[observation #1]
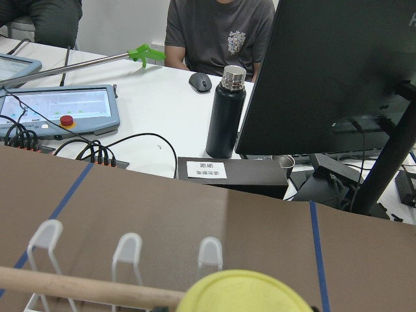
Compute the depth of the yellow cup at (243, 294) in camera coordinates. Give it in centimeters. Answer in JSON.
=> {"value_cm": 16.6}
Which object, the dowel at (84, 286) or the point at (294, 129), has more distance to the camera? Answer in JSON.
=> {"value": "point at (294, 129)"}
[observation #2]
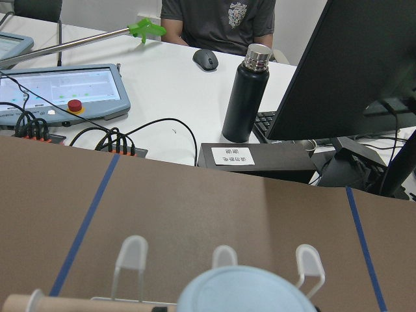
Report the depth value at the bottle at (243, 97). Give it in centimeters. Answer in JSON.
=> {"value_cm": 65.1}
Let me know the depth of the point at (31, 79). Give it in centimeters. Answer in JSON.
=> {"value_cm": 74.1}
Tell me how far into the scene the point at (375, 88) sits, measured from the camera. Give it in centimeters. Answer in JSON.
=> {"value_cm": 51.0}
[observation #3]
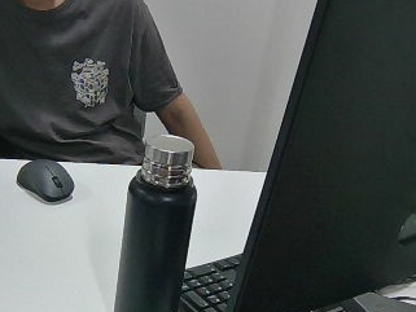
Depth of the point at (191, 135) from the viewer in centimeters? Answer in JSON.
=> {"value_cm": 142.2}
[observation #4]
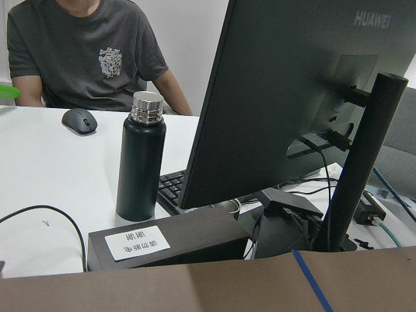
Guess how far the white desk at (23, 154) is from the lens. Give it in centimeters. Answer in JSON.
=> {"value_cm": 75.7}
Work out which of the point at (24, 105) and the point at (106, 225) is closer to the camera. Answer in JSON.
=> {"value": "point at (106, 225)"}
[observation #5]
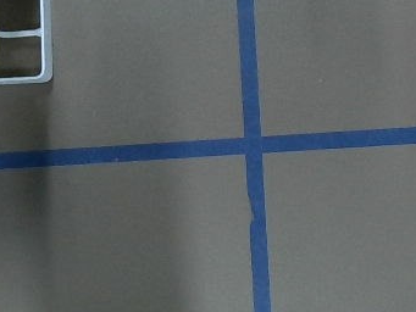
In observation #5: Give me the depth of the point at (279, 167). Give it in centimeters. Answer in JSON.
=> {"value_cm": 33.0}
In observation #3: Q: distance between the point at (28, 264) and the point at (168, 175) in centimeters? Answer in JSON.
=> {"value_cm": 27.8}
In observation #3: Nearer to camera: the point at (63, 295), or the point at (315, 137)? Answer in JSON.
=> {"value": "point at (315, 137)"}
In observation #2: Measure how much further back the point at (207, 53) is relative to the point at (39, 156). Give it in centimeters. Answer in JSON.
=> {"value_cm": 52.1}
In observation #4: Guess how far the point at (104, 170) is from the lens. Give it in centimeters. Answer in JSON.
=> {"value_cm": 76.4}
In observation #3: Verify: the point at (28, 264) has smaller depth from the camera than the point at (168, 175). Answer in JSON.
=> {"value": false}
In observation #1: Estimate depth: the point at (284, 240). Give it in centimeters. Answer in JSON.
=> {"value_cm": 46.6}
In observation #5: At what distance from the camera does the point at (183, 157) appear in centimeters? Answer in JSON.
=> {"value_cm": 33.3}
